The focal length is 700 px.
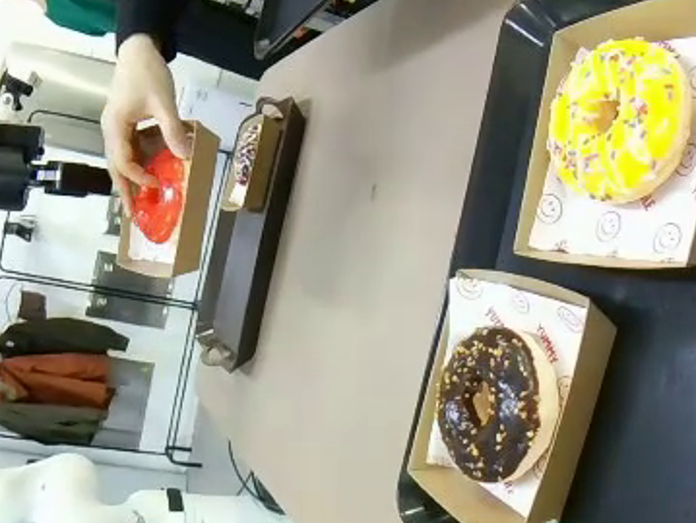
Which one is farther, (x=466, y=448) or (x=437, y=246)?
(x=437, y=246)

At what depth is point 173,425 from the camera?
175.38 inches

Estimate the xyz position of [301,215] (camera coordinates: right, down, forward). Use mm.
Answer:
(-58, -57, 878)

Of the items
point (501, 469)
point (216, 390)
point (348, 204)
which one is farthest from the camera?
point (216, 390)

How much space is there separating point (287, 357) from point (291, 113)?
331mm

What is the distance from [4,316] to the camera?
3994 mm

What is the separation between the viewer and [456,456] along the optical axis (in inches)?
16.37

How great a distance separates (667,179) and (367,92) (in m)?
0.485

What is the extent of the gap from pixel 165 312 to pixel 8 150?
3950 mm

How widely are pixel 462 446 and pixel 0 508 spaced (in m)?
0.825

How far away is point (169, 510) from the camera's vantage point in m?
1.029

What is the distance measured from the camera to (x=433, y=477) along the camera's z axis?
1.460ft

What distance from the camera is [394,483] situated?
54.5cm

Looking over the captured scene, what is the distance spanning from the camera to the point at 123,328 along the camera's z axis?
4.329 metres

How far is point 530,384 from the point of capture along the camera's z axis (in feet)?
1.211

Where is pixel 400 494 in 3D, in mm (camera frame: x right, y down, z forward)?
(38, 163, 475)

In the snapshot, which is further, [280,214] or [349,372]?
[280,214]

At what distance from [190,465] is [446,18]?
430.2 centimetres

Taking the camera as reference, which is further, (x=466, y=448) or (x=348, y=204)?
(x=348, y=204)

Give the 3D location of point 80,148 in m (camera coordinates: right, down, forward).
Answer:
(-1.681, -0.752, 4.226)

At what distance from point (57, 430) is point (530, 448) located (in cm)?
424.4

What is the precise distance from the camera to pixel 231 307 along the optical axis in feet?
3.524

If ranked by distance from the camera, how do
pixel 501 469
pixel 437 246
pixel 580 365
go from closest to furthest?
pixel 580 365
pixel 501 469
pixel 437 246
